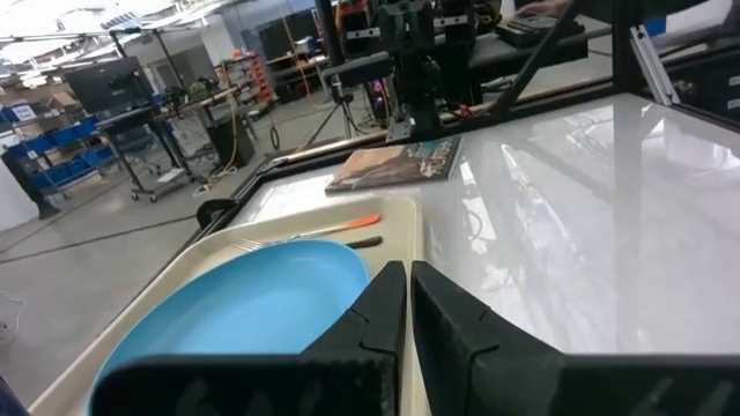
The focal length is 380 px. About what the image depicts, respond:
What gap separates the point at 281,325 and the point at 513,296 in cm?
23.1

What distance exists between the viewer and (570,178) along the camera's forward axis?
1.649 feet

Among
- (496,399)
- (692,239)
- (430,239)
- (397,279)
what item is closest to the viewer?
(496,399)

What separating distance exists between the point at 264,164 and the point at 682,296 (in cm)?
94.6

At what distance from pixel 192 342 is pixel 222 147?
4.46 metres

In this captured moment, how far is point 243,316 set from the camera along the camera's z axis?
0.41 meters

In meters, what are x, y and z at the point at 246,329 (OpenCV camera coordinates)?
(-0.132, 0.122, 0.390)

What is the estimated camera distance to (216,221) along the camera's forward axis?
742 mm

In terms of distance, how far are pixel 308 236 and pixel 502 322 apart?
0.53 metres

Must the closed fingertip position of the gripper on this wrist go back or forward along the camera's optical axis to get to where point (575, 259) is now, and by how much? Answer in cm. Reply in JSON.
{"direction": "forward", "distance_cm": 26.4}

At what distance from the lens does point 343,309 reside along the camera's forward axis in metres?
0.37

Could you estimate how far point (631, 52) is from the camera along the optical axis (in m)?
0.65

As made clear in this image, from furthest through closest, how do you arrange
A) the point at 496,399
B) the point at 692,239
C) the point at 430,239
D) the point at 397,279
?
1. the point at 430,239
2. the point at 692,239
3. the point at 397,279
4. the point at 496,399

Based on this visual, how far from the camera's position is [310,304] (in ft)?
1.29

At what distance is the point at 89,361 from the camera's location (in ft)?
1.28

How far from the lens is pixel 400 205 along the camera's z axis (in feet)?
1.78

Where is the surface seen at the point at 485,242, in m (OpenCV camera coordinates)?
(0.132, 0.035, 0.445)

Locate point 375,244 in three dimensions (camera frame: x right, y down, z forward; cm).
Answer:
(0.2, 4.2, 50.2)

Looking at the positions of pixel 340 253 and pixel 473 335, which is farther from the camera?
pixel 340 253

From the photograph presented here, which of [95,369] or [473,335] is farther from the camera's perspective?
[95,369]

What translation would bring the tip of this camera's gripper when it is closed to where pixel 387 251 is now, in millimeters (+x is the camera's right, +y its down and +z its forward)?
(8, 30, 368)

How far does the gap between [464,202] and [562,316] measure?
244 millimetres

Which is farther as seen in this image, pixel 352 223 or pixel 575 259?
pixel 352 223

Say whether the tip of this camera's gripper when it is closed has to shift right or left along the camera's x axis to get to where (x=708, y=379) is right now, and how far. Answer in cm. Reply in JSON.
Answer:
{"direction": "right", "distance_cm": 2.2}

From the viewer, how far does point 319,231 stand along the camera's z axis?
0.59 meters

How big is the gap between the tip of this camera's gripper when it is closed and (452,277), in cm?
30.6

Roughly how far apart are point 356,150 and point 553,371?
0.90m
